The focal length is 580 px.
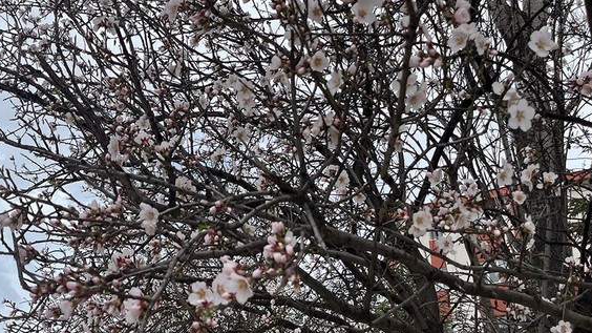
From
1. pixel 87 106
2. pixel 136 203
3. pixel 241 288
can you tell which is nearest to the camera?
pixel 241 288

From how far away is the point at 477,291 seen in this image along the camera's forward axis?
10.5ft

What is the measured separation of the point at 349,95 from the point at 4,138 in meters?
2.25

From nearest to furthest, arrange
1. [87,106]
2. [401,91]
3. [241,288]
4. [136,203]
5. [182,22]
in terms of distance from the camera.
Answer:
[241,288], [401,91], [136,203], [87,106], [182,22]

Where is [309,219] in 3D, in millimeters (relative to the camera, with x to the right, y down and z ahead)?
(49, 206, 2295)

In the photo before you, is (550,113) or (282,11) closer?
(282,11)

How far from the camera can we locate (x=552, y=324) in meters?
5.02

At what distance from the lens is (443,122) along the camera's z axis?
16.1 ft

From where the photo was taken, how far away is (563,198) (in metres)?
4.82

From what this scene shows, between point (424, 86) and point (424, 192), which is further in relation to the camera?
point (424, 192)

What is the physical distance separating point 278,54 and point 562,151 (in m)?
3.54

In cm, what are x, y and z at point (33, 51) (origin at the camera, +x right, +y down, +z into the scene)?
(-179, -78, 381)

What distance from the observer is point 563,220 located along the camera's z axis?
5053 mm

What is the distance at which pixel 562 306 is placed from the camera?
3445mm

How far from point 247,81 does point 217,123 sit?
52.2 inches

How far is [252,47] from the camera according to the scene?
393 centimetres

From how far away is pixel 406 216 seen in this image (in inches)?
112

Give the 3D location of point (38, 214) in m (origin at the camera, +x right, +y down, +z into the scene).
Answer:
(-1.11, 0.21, 2.43)

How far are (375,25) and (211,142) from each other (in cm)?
181

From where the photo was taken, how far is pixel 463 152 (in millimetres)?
3682

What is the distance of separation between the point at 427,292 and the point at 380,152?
48.0 inches

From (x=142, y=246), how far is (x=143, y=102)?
31.5 inches

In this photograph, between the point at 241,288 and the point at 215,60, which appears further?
the point at 215,60
